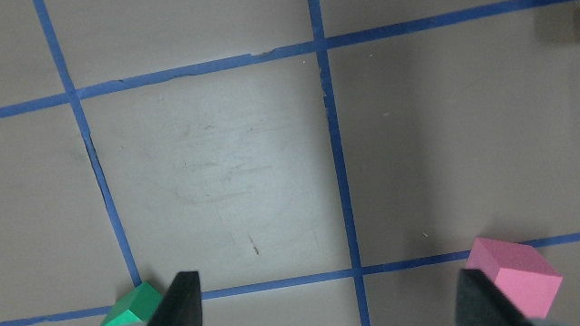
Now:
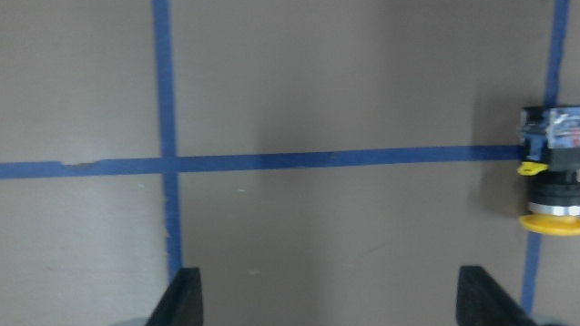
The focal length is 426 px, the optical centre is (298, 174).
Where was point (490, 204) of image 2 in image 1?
[555, 38]
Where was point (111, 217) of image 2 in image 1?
[286, 87]
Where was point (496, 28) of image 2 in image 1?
out of view
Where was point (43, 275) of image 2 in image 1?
[247, 133]
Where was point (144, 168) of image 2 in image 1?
[304, 49]
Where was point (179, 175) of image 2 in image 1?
[327, 51]
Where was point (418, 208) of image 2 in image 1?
[500, 50]
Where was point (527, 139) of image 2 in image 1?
out of view
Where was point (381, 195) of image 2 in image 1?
[470, 44]
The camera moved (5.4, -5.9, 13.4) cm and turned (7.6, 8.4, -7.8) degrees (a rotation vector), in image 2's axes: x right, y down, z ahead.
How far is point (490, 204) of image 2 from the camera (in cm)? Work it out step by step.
Same point in image 1: (555, 38)
Lens distortion: small
Without the rotation = (555, 38) rotated by (-7.6, -8.4, 7.8) degrees = (481, 134)
Parallax in y = 134 − 204 = -70 px
Pixels from centre = 134 − 174 = -40 px
Depth = (focal length × move down − pixels from centre × move ahead) / parallax = (426 × (-5.9) − (-40) × 13.4) / (-70) = (-2513.4 − (-536)) / (-70) = -1977.4 / (-70) = 28.2 cm
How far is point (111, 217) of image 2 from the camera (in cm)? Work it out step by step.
Same point in image 1: (286, 87)
Lens distortion: small
Without the rotation = (286, 87) rotated by (-7.6, -8.4, 7.8) degrees = (232, 139)
Parallax in x = 232 − 111 = 121 px
Pixels from centre = 232 − 298 = -66 px
Depth = (focal length × move right − pixels from centre × move ahead) / parallax = (426 × 5.4 − (-66) × 13.4) / 121 = (2300.4 − (-884.4)) / 121 = 3184.8 / 121 = 26.3 cm
